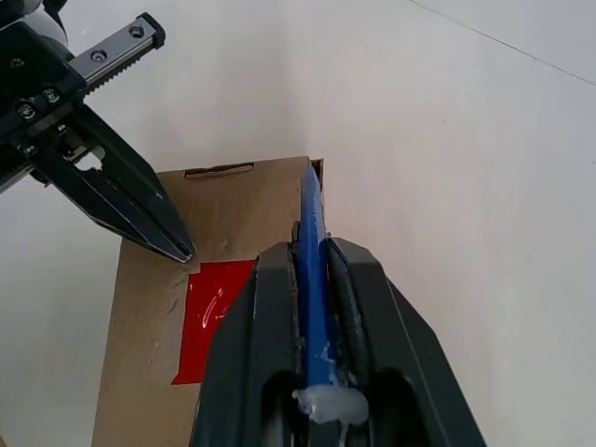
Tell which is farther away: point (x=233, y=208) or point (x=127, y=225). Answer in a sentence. Of point (x=233, y=208) and point (x=127, y=225), the one farther from the camera is point (x=233, y=208).
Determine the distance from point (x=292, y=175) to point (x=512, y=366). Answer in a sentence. The distance from point (x=292, y=175) to point (x=512, y=366) is 13.9 centimeters.
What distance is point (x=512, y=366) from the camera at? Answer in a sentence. Point (x=512, y=366) has a depth from the camera of 17.8 centimeters.
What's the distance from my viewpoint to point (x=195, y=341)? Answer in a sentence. Point (x=195, y=341) sits 14.2 centimeters from the camera.
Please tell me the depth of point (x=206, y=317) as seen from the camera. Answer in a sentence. The depth at point (x=206, y=317) is 14.5 centimeters.
